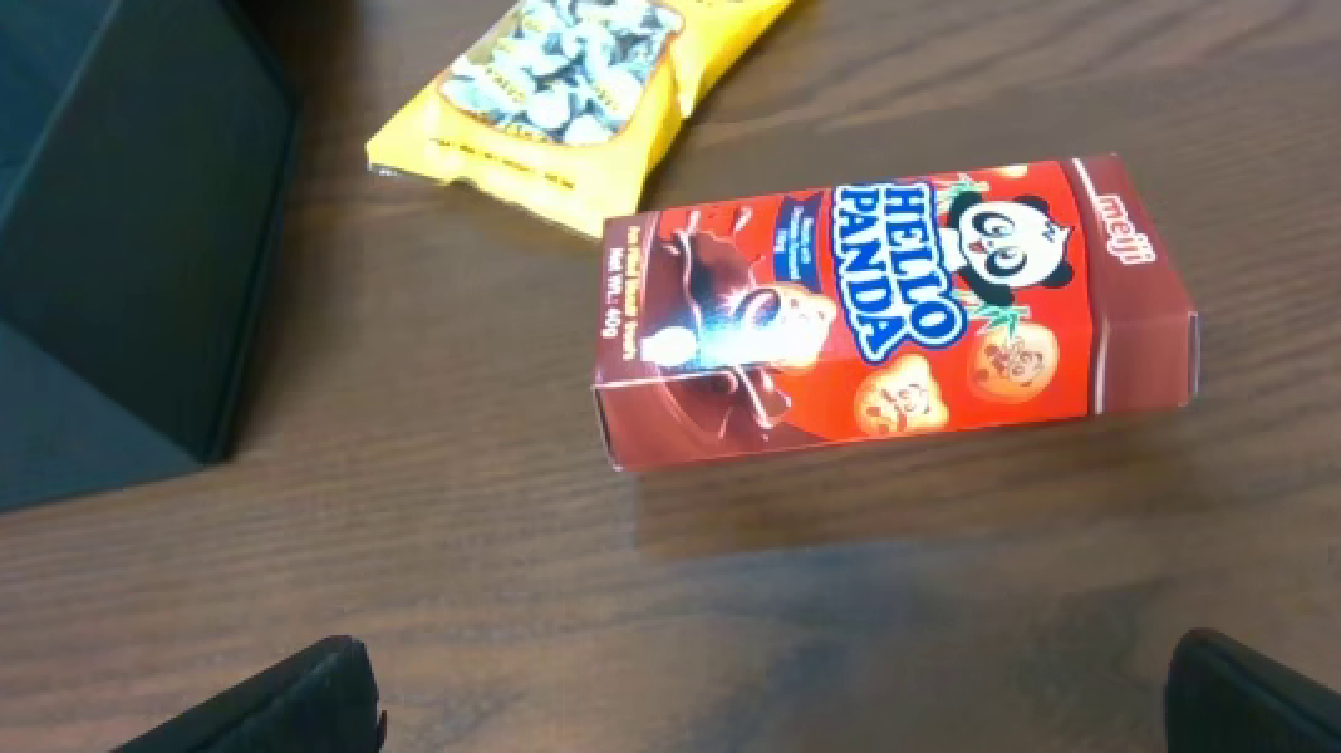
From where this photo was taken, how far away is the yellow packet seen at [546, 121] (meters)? Around 0.279 m
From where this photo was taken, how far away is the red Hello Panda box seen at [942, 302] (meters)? Around 0.191 m
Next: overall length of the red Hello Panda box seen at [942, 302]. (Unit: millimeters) Around 137 mm
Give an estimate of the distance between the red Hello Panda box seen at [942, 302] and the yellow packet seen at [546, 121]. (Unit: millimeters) Around 163 mm
